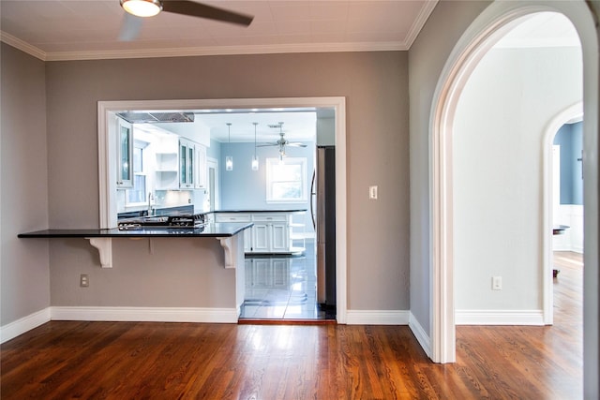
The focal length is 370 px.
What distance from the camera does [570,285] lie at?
14.9 feet

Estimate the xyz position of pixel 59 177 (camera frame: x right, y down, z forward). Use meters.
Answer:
(-2.27, -0.21, 3.46)

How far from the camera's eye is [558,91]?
3234 millimetres

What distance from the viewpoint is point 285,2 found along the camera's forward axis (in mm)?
2549

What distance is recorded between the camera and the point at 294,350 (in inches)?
110

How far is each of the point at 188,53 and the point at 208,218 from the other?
149 inches

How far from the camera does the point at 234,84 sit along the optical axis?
3363 mm

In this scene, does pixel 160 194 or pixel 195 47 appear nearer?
pixel 195 47

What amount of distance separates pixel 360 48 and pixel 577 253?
6195 millimetres

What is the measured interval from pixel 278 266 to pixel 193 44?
357 cm

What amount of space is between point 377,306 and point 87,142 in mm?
3096

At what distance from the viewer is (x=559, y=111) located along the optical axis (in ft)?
10.5

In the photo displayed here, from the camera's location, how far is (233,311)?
11.2ft

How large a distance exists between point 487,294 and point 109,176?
3.65 meters

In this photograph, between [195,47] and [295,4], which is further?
[195,47]

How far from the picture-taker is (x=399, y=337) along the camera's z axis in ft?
9.95

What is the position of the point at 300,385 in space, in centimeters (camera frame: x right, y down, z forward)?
(0, 116, 229)

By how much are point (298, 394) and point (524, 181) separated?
2.63 meters

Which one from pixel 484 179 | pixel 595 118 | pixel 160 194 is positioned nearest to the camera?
pixel 595 118

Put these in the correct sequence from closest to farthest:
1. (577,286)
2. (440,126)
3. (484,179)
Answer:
1. (440,126)
2. (484,179)
3. (577,286)

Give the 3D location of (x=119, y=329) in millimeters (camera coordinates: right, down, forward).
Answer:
(-1598, 1145, 3252)

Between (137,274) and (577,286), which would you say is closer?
(137,274)

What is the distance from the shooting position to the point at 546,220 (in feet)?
10.6
